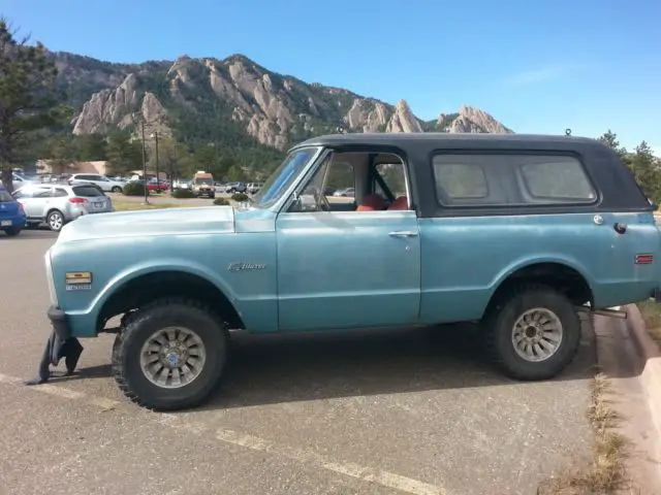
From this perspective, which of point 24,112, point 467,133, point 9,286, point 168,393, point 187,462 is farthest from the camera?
point 24,112

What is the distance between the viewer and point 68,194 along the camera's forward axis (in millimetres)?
19766

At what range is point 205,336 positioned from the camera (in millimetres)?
4223

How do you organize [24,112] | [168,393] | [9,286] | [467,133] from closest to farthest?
[168,393]
[467,133]
[9,286]
[24,112]

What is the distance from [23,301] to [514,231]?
22.1ft

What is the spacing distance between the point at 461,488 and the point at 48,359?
3401 mm

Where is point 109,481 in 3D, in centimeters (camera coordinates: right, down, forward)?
(-127, 135, 326)

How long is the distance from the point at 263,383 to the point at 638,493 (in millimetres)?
2832

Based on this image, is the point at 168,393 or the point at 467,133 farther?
the point at 467,133

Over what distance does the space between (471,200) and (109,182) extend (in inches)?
2320

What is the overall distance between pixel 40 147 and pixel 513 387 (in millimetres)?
39467

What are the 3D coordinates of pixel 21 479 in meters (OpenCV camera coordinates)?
(-1.79, 1.34, 3.27)

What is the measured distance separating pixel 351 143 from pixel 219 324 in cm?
179

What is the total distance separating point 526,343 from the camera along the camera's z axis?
4.83 metres

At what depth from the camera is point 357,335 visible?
20.4 ft

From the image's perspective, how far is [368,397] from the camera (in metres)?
4.48

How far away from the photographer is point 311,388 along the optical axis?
4684mm

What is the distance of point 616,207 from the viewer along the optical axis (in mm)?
4902

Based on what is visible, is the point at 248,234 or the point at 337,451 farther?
the point at 248,234

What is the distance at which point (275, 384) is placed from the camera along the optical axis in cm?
477

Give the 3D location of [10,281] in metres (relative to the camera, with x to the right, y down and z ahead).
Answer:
(-5.41, 0.57, 9.57)

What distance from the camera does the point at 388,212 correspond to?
14.9 ft
